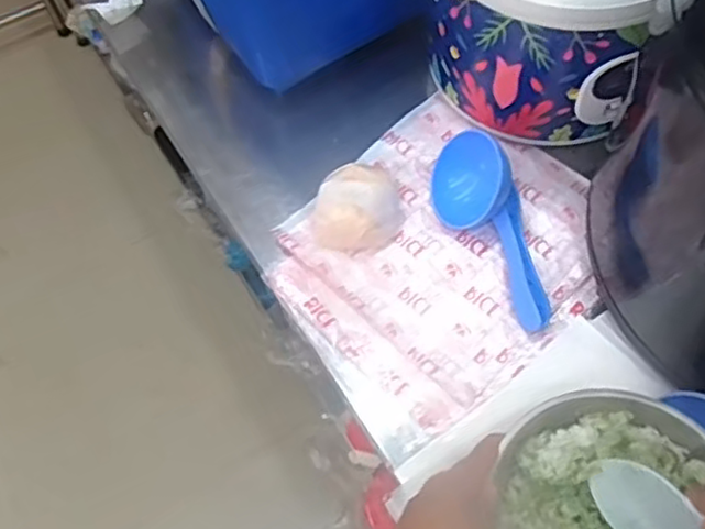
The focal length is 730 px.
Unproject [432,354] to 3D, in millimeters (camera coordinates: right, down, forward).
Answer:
(75, 83, 681)

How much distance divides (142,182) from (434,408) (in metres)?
1.438

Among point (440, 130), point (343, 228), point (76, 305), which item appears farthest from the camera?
point (76, 305)

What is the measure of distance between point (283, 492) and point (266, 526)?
0.073 m

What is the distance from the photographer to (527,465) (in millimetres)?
566

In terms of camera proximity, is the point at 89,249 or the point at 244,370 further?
the point at 89,249

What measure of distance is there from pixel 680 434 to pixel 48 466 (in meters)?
1.442

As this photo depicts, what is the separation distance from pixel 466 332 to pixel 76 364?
1340mm

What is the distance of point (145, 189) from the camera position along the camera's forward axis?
75.07 inches

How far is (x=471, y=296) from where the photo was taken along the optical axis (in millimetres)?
705

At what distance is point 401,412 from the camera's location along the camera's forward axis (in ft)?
2.184

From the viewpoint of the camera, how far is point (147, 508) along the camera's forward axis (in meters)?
1.575

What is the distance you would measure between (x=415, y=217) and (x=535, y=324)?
16.2 centimetres

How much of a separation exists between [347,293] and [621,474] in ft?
0.985

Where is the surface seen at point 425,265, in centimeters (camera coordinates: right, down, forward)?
(7.2, 0.0, 72.1)

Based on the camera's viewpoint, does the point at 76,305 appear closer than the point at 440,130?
No

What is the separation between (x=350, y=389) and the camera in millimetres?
681

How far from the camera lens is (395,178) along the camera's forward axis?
78.1 centimetres

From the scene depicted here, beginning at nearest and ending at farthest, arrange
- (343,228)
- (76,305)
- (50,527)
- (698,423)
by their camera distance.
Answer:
(698,423), (343,228), (50,527), (76,305)

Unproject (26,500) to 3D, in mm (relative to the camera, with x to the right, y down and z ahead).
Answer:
(-691, 500, 1591)

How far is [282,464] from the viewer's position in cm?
159.0

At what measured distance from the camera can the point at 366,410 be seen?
0.673m

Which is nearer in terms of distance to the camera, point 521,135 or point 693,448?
point 693,448
